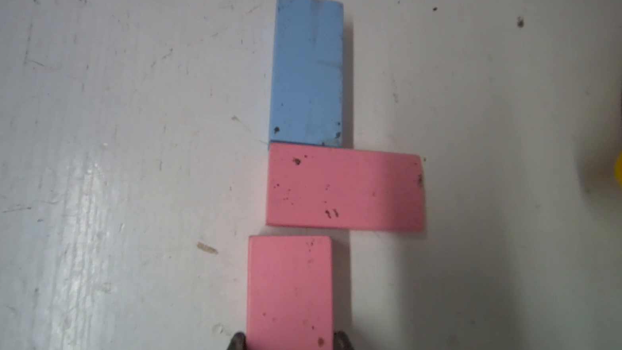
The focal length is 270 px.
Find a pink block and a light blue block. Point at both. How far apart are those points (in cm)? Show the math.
Pink block: at (344, 192), depth ≈ 9.9 cm
Light blue block: at (307, 70), depth ≈ 10.5 cm
Gap across the image ≈ 4.7 cm
Depth gap = 10.5 − 9.9 = 0.6 cm
Distance = √(gap across the image² + depth gap²) = √(4.7² + 0.6²) = 4.7 cm
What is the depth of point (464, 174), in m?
0.123
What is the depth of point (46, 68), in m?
0.105
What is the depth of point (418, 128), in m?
0.124
